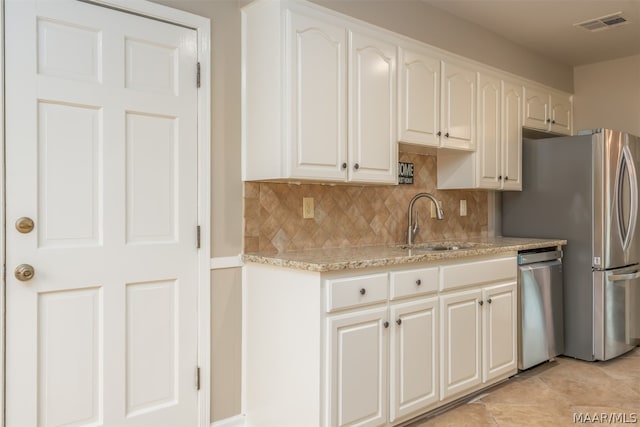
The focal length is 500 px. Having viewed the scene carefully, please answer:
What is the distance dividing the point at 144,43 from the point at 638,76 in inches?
167

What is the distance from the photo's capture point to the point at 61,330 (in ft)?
6.61

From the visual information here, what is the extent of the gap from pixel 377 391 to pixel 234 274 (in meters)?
0.91

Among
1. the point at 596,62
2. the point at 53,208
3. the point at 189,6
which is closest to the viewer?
the point at 53,208

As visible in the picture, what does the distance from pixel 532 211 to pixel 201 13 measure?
9.64 feet

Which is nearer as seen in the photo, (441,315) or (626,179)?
(441,315)

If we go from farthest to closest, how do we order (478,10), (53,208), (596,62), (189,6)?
(596,62) → (478,10) → (189,6) → (53,208)

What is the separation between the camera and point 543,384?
3246 millimetres

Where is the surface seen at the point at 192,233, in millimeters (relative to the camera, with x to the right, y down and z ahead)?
(-611, 96, 2389)

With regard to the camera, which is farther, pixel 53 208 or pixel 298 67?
pixel 298 67

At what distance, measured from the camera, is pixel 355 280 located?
2275 mm

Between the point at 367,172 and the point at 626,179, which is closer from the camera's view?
the point at 367,172

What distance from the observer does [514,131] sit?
385cm

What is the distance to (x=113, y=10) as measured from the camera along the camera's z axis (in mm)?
2127

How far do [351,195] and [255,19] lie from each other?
3.87ft

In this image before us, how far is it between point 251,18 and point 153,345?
1669mm

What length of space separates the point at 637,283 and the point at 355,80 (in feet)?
9.60

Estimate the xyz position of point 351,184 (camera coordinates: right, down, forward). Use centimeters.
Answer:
(19, -17, 296)

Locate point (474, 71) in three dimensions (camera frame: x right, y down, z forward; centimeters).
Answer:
(108, -99, 347)

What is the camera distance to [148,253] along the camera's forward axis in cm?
225

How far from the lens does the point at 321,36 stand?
2.52 metres

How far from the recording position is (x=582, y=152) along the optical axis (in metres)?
3.68

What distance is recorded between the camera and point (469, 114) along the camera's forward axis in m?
3.41
